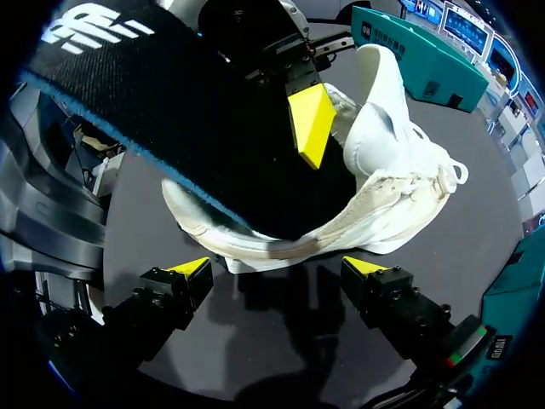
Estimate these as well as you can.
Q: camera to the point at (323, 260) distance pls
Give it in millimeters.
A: About 169 mm from the camera.
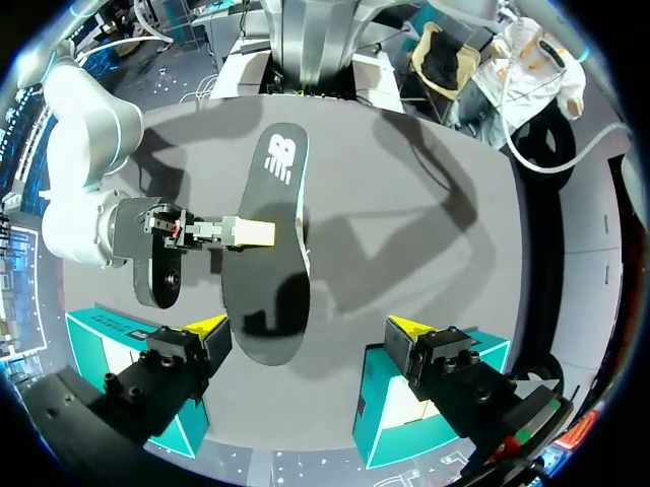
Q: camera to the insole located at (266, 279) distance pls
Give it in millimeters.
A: About 202 mm from the camera.
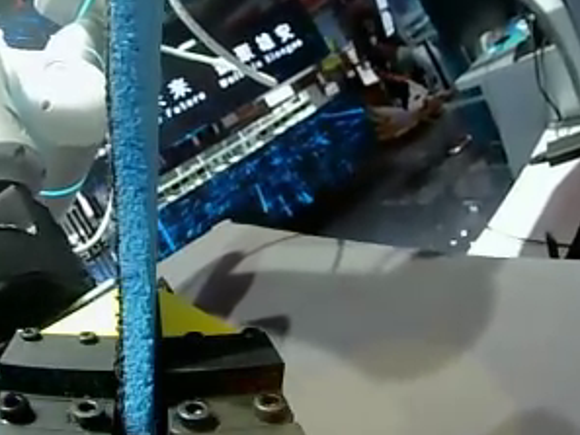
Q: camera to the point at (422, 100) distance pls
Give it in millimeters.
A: About 3452 mm from the camera.
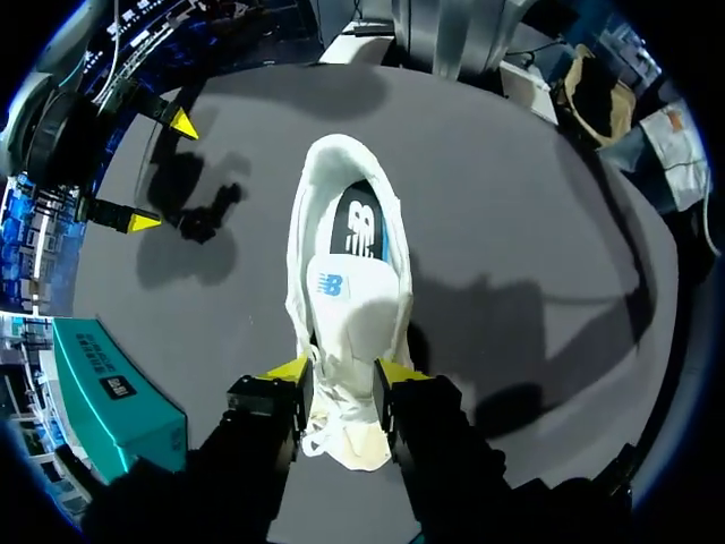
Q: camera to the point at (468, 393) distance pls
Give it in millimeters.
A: About 215 mm from the camera.
